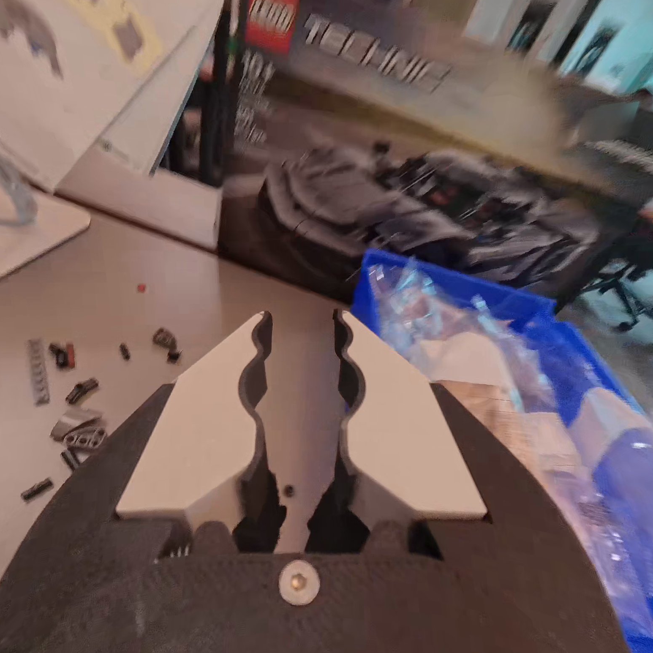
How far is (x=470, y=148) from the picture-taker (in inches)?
12.53

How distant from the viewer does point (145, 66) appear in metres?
0.247

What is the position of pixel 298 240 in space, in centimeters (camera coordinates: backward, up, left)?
(-40.6, 9.9, 3.4)

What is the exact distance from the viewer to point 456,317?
252 millimetres

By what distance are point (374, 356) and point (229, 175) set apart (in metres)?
0.343

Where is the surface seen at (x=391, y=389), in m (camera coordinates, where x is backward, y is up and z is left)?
(-0.092, -0.017, -0.017)

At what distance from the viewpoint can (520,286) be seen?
0.385 m

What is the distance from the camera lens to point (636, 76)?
4993mm

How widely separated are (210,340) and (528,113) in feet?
1.096

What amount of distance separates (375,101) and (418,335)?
0.692 feet

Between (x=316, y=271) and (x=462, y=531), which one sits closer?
(x=462, y=531)

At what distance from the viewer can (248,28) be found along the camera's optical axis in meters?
0.298

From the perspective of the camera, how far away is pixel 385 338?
0.831 feet

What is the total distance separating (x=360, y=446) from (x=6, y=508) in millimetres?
241

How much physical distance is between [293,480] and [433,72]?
13.44 inches

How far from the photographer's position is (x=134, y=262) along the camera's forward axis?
0.377 meters

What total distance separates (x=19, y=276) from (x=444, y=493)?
1.353 feet

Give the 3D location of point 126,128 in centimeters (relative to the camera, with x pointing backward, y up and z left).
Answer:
(-25.2, 14.6, 14.8)

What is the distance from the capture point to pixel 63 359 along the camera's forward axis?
0.256m

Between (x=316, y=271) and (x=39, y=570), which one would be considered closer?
(x=39, y=570)

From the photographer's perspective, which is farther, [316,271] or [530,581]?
[316,271]
